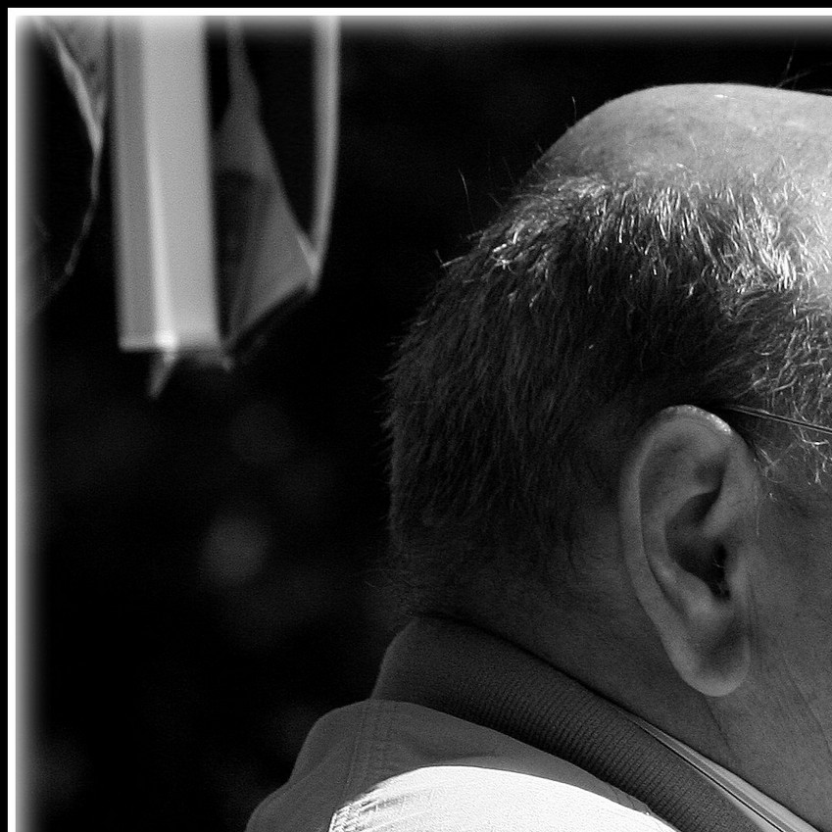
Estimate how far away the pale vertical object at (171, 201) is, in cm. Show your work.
Edges: (141, 16), (157, 389)
Real span ~ 9.9 cm
Span in the image = sqrt((157 - 141)**2 + (389 - 16)**2) = 373 px
Focal length ~ 15010 px
Distance = focal length * real span / span in the image = 15010 * 9.9 / 373 = 398.4 cm
